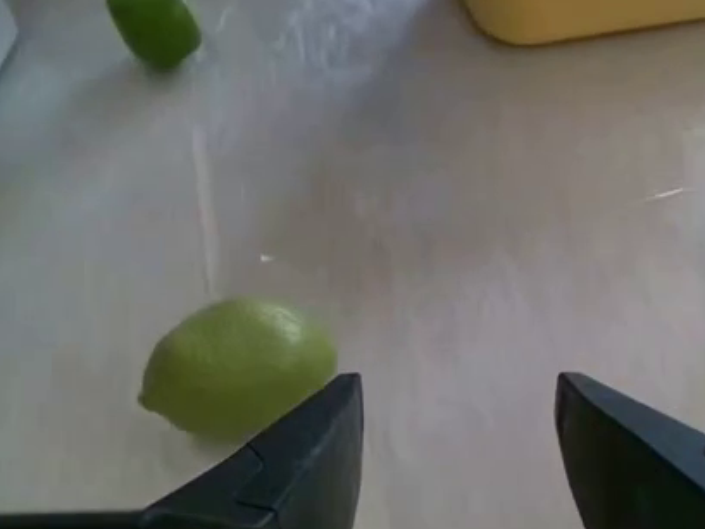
How far to go forward till I'm level with the lime at <243, 360>? I need it in meters. Round it.
=> 0.06 m.
Relative to my fingertips, how far to the side is the lime at <243, 360>? I need it in meters. Round it.
=> Left 0.06 m.
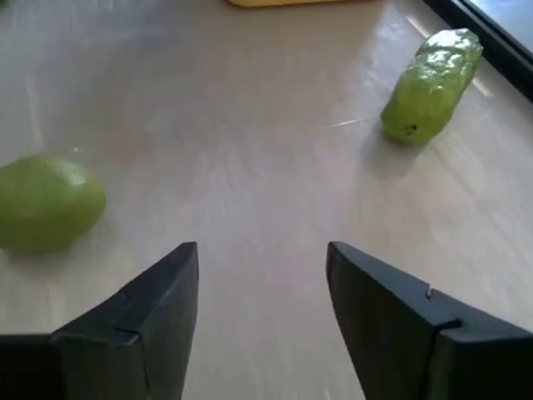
How far to go forward till I'm level with the cucumber at <438, 76>? I need it in meters. Round it.
=> 0.15 m.
Relative to my fingertips, how far to the side is the cucumber at <438, 76>? I need it in meters. Round it.
=> Right 0.12 m.
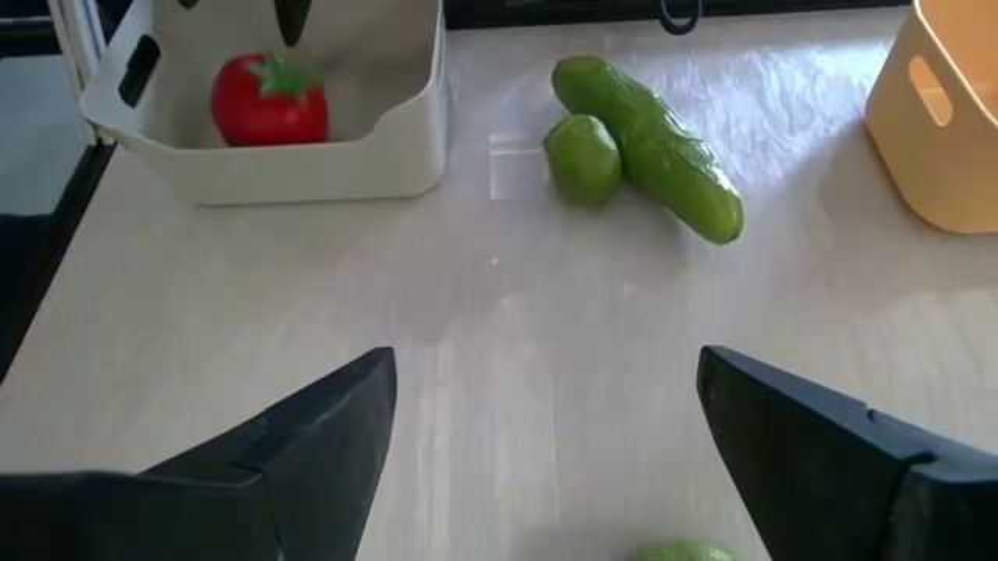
How far to go forward till I'm level with the cucumber at <671, 161>? I need it in meters. Round it.
=> 0.20 m.
Relative to my fingertips, how far to the side is the basket at <368, 41>? I need it in meters. Round it.
=> Left 0.11 m.
